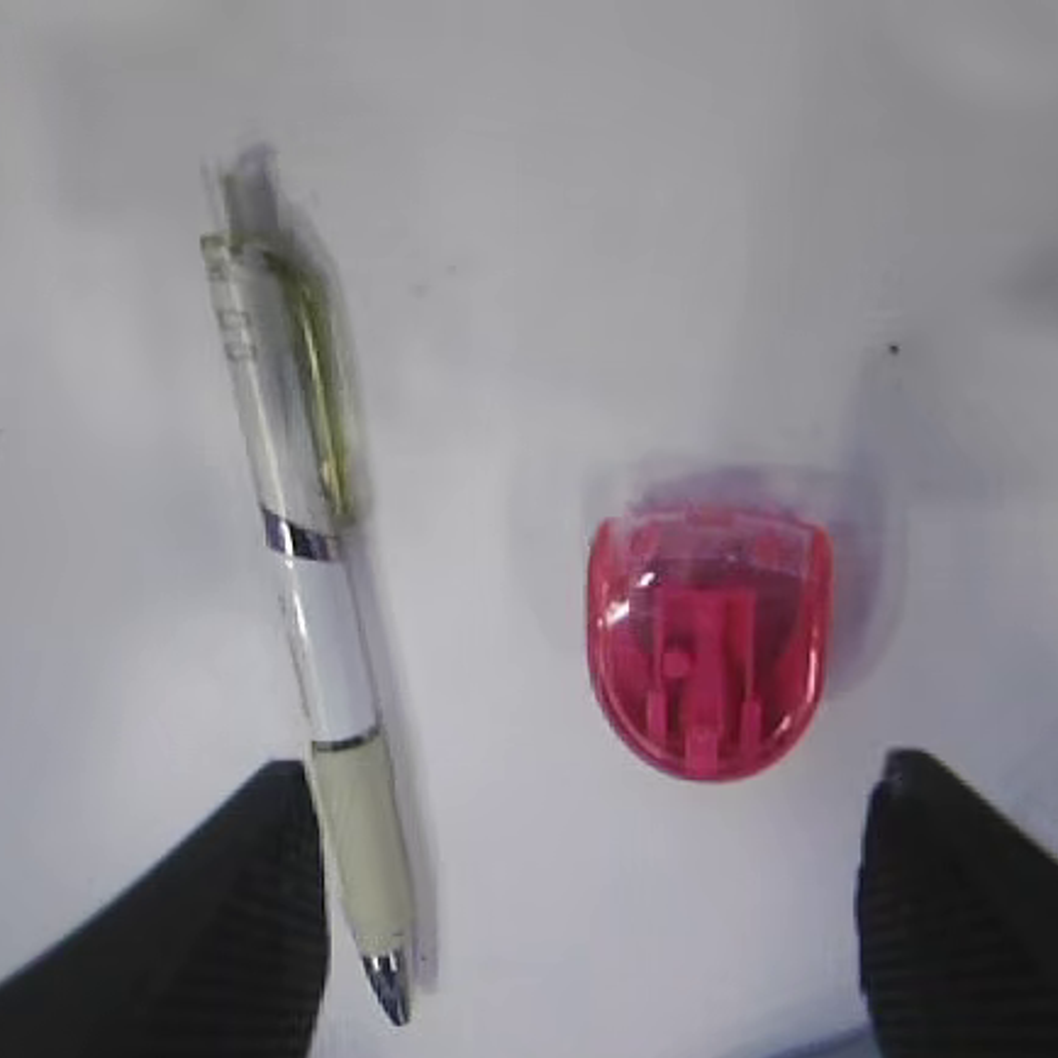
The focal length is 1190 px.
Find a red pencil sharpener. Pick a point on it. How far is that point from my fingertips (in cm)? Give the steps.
Where the fingertips would meet: at (582, 788), depth ≈ 12.1 cm
Red pencil sharpener: at (713, 598), depth ≈ 17.7 cm
Ahead = object depth - fingertip depth = 17.7 - 12.1 = 5.6 cm
Right of the fingertips ≈ 1.9 cm
Down from the fingertips ≈ -1.6 cm
Total distance = sqrt(ahead^2 + right^2 + down^2) = sqrt(5.6^2 + 1.9^2 + (-1.6)^2) = 6.1 cm
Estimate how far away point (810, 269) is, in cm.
17.8
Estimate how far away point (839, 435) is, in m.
0.183
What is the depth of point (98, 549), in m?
0.215
